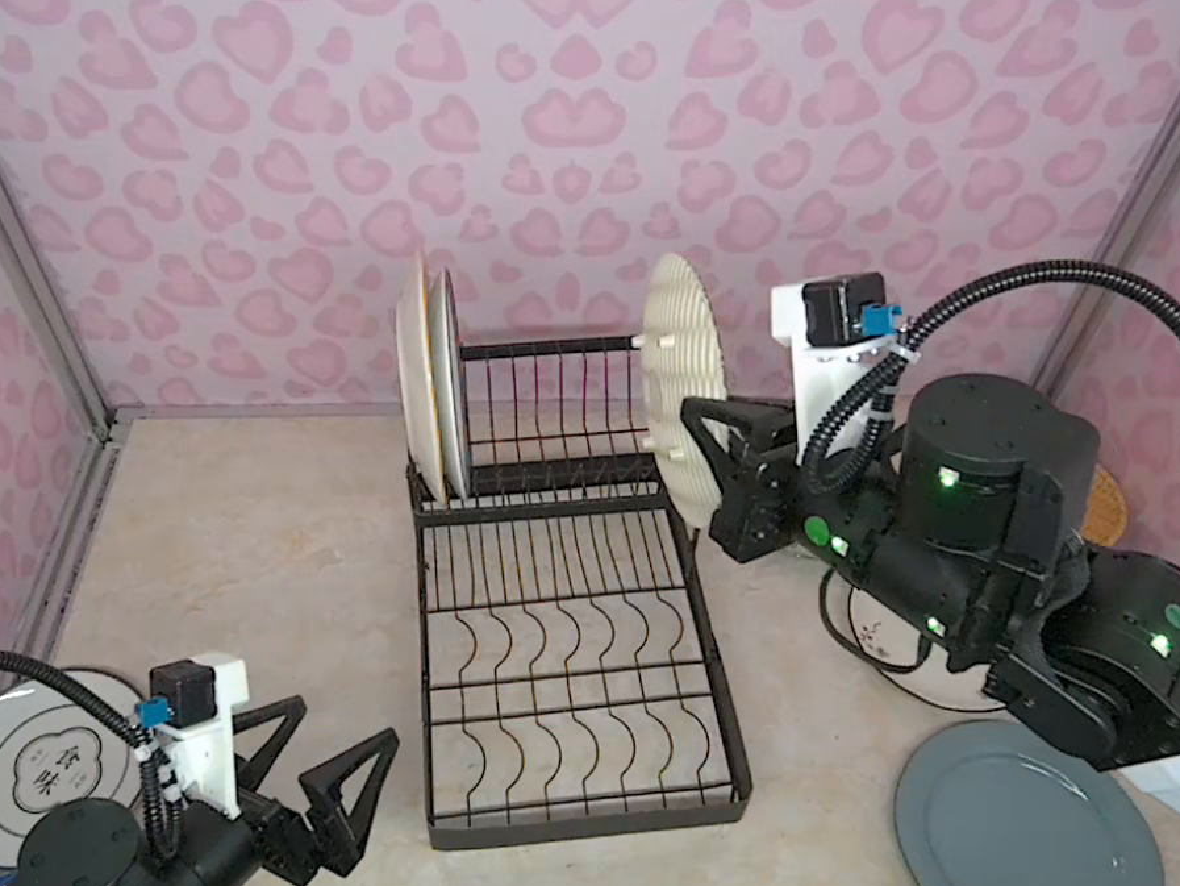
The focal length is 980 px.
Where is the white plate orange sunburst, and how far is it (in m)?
(457, 435), 0.924 m
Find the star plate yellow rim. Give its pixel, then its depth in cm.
(415, 329), 72.5 cm
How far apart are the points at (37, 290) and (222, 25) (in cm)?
38.0
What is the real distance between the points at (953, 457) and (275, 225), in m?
0.852
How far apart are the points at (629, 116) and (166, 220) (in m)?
0.502
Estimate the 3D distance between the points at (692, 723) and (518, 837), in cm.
19.9
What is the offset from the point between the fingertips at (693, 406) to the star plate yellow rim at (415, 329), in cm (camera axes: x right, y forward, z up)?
-18.0, 14.2, 6.9
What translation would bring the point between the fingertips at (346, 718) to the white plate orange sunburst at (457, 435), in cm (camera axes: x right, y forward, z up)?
5.9, 26.0, 20.6
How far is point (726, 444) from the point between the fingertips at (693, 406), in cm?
3.1
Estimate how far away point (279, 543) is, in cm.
110.1
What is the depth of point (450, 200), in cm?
104.9
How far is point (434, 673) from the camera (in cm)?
97.0
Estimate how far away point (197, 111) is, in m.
0.965
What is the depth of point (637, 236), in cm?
108.4
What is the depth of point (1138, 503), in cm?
108.7
